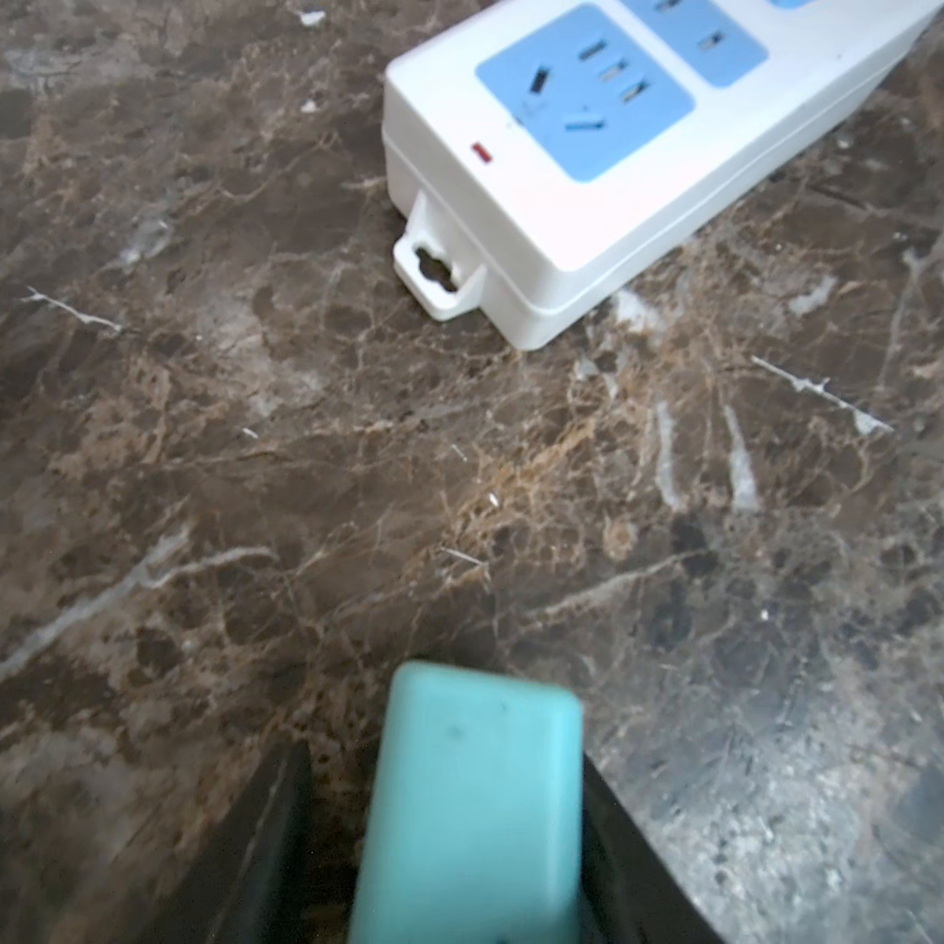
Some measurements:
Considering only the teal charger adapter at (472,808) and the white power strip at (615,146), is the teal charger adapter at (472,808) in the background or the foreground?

The foreground

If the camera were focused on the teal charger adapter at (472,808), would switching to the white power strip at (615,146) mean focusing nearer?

No

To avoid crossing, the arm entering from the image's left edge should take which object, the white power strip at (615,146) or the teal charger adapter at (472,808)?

The teal charger adapter

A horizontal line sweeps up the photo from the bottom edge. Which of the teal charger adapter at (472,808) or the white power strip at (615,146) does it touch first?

The teal charger adapter

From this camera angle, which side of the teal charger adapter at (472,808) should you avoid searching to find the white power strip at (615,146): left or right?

Left

